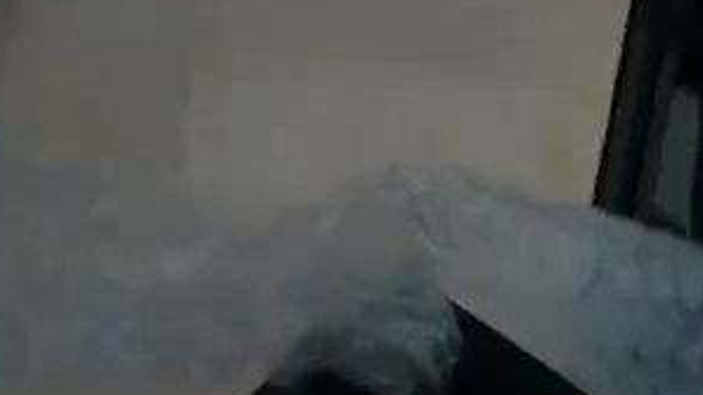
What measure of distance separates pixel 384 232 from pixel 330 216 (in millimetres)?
14

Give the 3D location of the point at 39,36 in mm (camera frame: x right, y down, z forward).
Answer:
(-68, -35, 163)

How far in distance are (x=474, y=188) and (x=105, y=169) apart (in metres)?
0.093

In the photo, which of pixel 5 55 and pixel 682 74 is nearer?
pixel 5 55

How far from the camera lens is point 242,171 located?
7.05 inches

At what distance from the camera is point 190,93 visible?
0.176m

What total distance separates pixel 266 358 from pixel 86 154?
0.061m

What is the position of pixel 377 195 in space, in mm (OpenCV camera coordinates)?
(6, -1, 192)

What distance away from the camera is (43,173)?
0.161 metres

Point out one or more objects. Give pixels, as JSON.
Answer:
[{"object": "wrap", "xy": [545, 301]}]

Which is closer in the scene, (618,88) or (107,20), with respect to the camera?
(107,20)

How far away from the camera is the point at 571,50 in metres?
0.221

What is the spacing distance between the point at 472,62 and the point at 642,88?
56 millimetres

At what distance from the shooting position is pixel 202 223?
17.4 cm

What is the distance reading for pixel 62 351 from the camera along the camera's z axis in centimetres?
15.9

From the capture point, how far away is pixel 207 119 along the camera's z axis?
17.7 cm

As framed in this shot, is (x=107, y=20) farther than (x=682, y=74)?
No

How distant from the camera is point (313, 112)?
187 mm
